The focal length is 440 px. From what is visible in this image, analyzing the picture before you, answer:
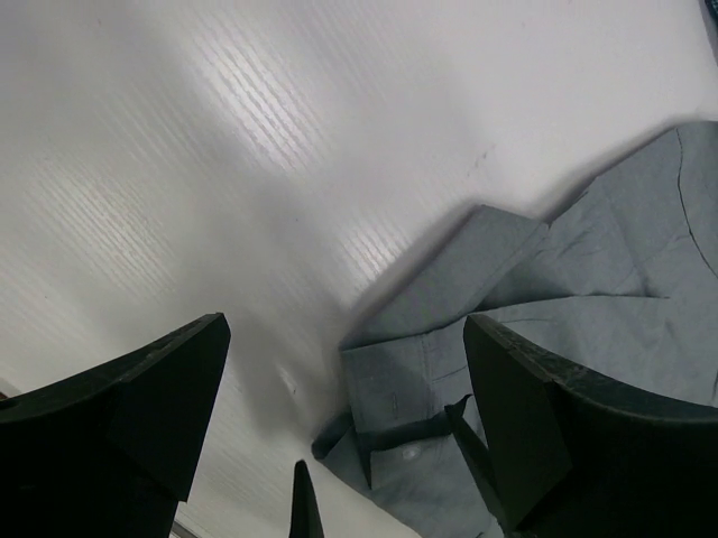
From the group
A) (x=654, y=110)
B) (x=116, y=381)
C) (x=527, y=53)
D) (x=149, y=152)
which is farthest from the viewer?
(x=654, y=110)

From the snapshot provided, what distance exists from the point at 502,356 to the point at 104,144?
20.9cm

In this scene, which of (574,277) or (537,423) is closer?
(537,423)

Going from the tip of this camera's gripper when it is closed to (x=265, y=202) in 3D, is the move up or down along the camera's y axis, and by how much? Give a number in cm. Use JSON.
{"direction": "up", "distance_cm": 5.6}

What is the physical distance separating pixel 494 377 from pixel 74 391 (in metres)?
0.099

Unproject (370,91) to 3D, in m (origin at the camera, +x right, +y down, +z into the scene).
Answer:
(0.005, -0.102, 0.241)

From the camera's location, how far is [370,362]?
268 mm

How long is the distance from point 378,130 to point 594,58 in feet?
0.488

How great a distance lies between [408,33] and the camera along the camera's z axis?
239 millimetres

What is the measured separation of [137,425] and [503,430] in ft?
0.289

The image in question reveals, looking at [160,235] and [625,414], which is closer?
[625,414]

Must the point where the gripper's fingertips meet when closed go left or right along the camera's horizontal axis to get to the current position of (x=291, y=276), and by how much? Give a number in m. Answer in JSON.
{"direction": "left", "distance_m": 0.036}

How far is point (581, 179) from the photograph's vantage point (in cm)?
29.3

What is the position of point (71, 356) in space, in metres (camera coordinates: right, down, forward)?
(-0.158, 0.044, 0.235)

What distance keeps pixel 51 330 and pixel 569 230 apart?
12.19 inches

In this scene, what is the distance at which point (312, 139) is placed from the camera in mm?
240

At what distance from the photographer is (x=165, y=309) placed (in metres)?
0.242

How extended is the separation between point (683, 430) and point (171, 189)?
9.14 inches

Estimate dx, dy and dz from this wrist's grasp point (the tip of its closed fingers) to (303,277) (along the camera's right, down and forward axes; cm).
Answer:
(-2.9, -1.5, 11.0)

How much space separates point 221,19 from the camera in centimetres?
21.3

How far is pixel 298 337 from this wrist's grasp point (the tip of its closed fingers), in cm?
12.5

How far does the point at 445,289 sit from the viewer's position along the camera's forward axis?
0.268m

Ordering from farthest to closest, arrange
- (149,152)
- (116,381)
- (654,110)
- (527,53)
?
(654,110) > (527,53) > (149,152) > (116,381)

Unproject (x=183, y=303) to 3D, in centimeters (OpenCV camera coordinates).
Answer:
(-10.0, 1.6, 24.4)

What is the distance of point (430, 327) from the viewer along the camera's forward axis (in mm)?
272

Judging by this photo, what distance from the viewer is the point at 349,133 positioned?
0.244m

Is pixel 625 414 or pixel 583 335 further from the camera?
pixel 583 335
